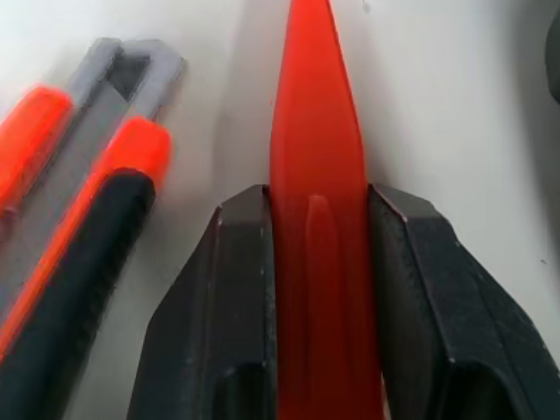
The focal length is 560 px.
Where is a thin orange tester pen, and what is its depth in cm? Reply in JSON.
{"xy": [308, 61], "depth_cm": 10.4}
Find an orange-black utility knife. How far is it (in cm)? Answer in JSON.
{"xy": [33, 244], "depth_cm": 9.1}
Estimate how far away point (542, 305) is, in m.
0.09
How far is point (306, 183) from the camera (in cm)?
9.1
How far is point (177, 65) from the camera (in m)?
0.11
